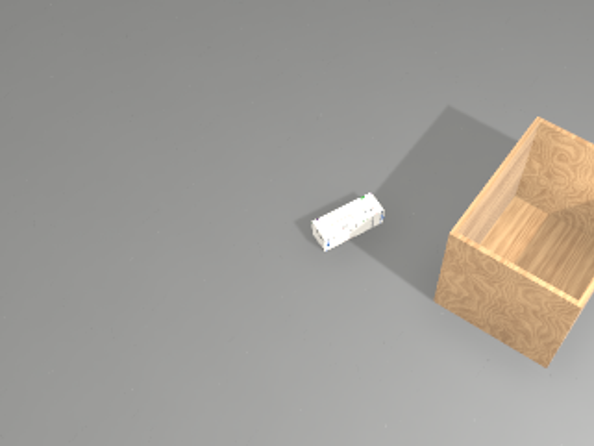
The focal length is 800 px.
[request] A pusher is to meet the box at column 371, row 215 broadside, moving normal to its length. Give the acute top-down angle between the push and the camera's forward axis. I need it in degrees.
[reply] 30 deg.
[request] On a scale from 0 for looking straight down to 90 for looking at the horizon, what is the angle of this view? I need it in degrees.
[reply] 34 deg.
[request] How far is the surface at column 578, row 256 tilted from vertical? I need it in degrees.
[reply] 90 deg.
